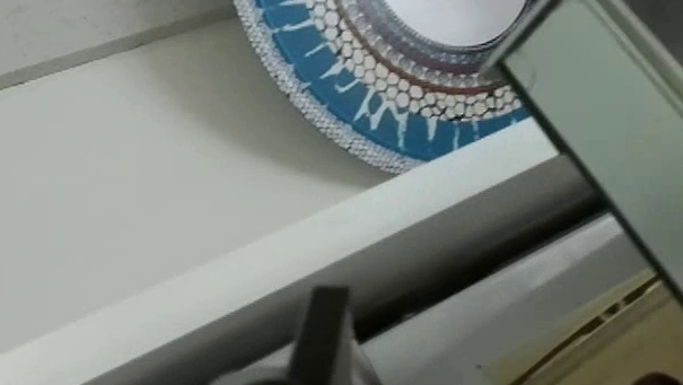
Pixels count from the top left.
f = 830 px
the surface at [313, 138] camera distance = 73.8 cm
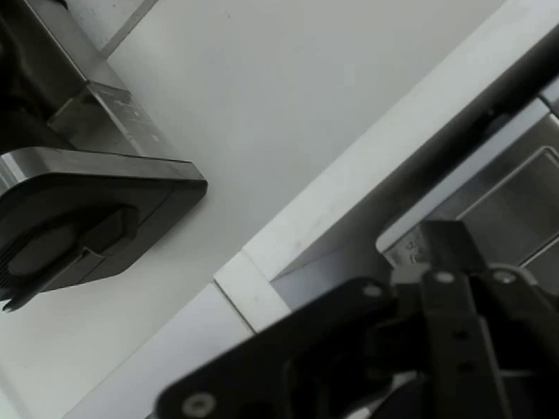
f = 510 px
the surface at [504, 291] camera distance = 11.5 cm
